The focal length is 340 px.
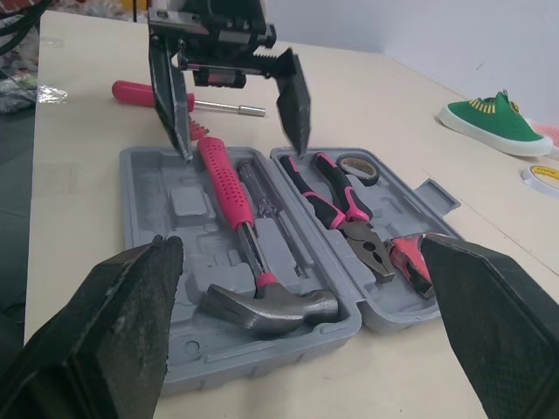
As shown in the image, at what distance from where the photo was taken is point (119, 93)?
1.183ft

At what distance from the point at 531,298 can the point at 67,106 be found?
1.337 feet

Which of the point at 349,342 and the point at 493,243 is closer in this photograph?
the point at 349,342

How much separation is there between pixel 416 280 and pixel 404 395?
0.251 feet

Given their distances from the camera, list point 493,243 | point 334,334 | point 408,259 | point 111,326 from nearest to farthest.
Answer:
point 111,326 < point 334,334 < point 408,259 < point 493,243

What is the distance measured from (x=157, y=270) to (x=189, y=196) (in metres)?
0.167

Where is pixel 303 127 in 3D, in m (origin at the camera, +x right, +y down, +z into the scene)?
(0.016, -0.062, 0.248)

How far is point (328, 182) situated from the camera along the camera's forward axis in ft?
0.998

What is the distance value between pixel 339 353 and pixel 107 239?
0.158m

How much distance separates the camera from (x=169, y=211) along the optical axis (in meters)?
0.238

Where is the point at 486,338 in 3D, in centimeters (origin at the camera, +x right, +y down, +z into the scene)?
(4.2, 2.6, 7.0)

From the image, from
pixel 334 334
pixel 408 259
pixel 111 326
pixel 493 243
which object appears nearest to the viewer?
pixel 111 326

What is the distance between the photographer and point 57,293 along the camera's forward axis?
0.603 feet

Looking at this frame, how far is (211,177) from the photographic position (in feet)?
0.859

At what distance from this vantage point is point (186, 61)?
222mm

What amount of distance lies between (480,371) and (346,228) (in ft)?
0.605

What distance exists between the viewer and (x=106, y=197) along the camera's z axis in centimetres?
24.9

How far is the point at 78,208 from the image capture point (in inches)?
9.27

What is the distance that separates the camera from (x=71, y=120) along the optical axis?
32.7 centimetres

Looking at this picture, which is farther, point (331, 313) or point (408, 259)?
point (408, 259)

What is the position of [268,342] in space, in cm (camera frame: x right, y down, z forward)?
(-0.6, 6.5, 17.1)

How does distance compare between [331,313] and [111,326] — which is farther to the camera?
[331,313]

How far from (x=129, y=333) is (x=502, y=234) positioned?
0.362 m
